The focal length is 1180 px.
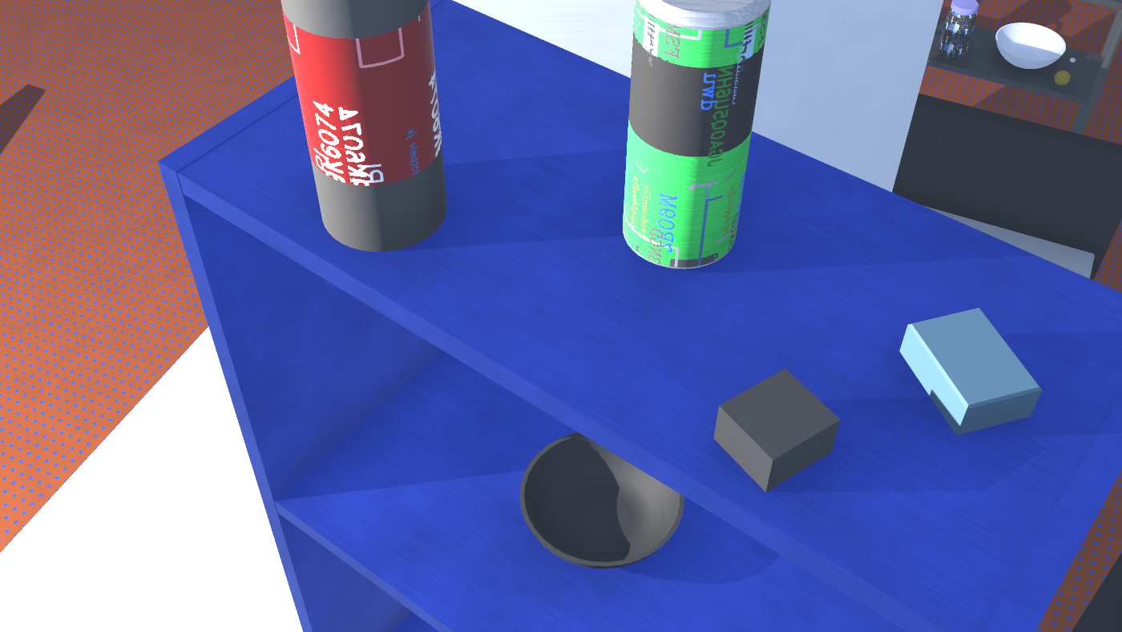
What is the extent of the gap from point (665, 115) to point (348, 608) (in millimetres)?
607

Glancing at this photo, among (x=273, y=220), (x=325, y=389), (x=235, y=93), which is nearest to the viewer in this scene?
(x=273, y=220)

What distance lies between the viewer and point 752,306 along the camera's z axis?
20.69 inches

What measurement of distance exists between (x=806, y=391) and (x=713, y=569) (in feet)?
1.055

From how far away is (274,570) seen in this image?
1.096 metres

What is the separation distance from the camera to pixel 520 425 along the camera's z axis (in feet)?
2.749

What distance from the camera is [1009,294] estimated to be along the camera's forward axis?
0.531 metres

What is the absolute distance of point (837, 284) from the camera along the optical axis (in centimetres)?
53.6

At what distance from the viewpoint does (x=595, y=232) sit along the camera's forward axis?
55.9 cm

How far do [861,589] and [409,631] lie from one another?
2.213 ft

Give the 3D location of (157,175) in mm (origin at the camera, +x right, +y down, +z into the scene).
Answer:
(-933, -325, 2735)

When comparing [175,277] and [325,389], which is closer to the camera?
[325,389]

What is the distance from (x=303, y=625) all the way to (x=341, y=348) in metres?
0.272

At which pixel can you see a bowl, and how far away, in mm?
(596, 505), 786 mm

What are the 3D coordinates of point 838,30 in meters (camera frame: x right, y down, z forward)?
(0.222, -0.229, 0.947)

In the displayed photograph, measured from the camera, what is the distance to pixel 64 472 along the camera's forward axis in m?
2.152

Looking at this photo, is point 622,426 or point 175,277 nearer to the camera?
point 622,426

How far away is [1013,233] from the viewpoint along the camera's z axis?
1419 millimetres
